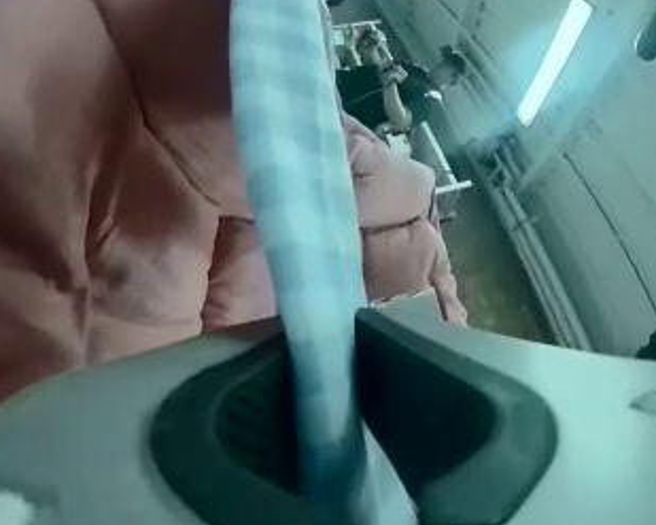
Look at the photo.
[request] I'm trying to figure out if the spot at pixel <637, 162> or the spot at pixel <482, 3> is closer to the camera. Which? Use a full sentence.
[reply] The spot at pixel <637, 162> and the spot at pixel <482, 3> differ in depth, and the closer of them is the spot at pixel <637, 162>.
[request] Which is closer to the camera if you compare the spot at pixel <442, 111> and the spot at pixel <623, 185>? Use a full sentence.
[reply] In the depth comparison of the spot at pixel <442, 111> and the spot at pixel <623, 185>, the closer one is the spot at pixel <623, 185>.
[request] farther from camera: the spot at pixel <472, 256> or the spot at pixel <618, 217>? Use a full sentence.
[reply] In terms of distance to the camera, between the spot at pixel <472, 256> and the spot at pixel <618, 217> the larger belongs to the spot at pixel <472, 256>.
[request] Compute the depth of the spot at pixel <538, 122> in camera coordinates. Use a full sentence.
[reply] Measured from the camera, the spot at pixel <538, 122> is 7.6 feet away.
